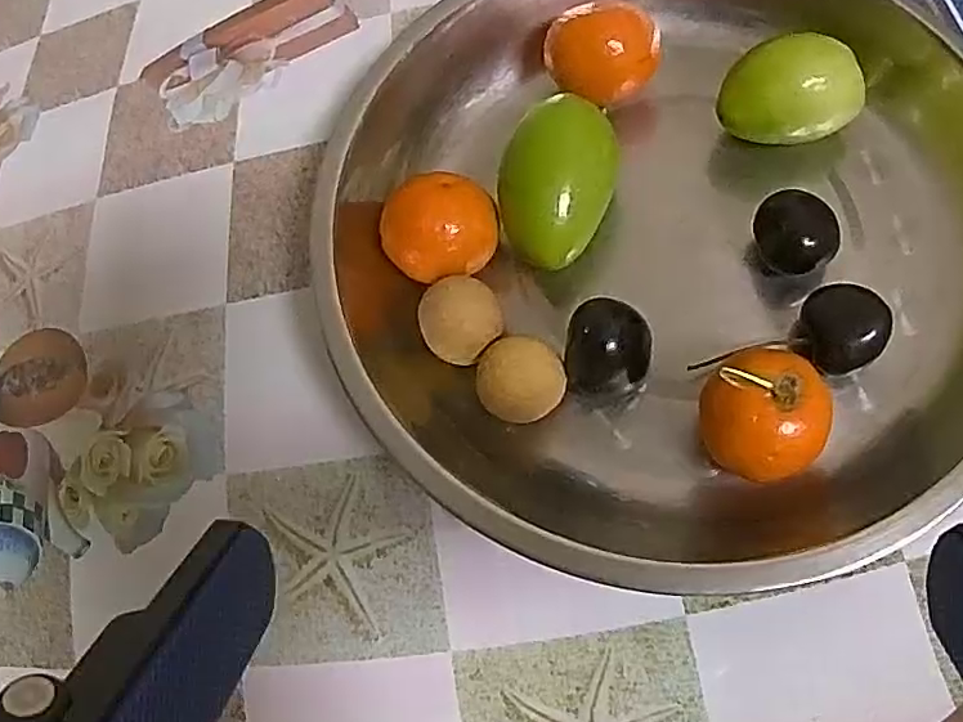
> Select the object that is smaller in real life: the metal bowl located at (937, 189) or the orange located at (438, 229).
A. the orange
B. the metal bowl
A. the orange
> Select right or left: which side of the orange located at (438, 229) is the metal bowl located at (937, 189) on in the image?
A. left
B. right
B. right
